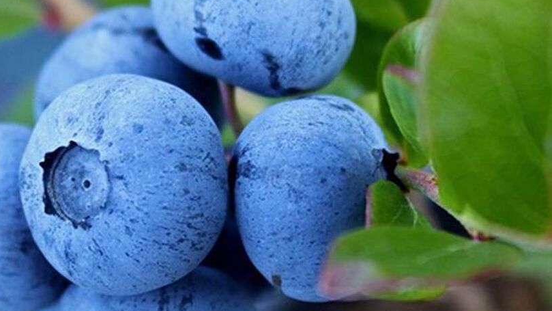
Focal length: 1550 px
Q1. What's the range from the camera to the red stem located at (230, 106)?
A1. The red stem located at (230, 106) sits about 12.8 cm away.

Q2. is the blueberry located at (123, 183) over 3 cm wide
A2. no

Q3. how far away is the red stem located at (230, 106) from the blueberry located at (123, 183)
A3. About 2.2 cm apart.

